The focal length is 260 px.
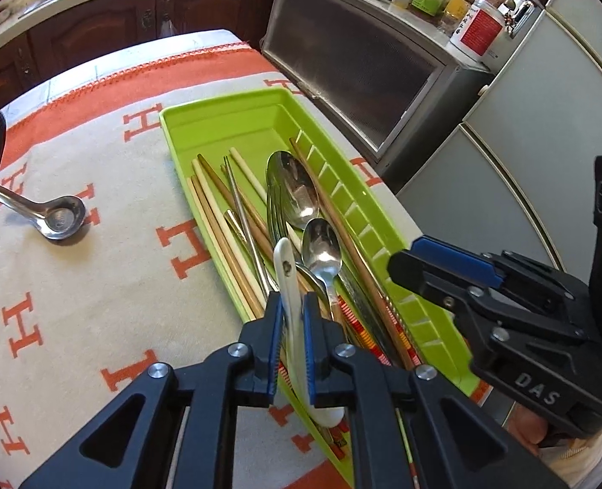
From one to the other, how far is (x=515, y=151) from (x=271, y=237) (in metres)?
0.53

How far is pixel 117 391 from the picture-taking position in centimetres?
13.1

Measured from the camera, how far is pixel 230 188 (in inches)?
8.49

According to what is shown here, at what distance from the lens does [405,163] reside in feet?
2.19

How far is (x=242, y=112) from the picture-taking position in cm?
22.4

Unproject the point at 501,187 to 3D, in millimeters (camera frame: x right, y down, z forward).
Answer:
(434, -115, 436)

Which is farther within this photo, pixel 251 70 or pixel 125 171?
pixel 251 70

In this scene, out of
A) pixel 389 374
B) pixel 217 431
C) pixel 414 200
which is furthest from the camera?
pixel 414 200

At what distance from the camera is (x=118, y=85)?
239 millimetres

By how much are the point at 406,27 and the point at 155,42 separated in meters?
0.51

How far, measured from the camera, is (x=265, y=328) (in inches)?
3.64

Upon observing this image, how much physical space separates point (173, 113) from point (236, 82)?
0.482 feet

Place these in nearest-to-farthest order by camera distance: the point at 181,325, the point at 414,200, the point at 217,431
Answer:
the point at 217,431, the point at 181,325, the point at 414,200

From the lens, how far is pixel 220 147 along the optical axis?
234mm

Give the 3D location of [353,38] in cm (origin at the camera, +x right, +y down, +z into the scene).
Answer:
(13.9, -52.8, 51.6)

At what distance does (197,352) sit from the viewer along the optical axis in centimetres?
16.2

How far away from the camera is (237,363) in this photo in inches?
2.87

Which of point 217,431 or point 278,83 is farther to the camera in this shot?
point 278,83

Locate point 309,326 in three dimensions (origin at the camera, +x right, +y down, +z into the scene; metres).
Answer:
(0.003, 0.031, 0.096)

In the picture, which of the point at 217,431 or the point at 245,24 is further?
the point at 245,24

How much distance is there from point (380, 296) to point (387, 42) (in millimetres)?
585

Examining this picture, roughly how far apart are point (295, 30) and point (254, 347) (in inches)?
35.56

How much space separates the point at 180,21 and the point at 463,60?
78.4 cm
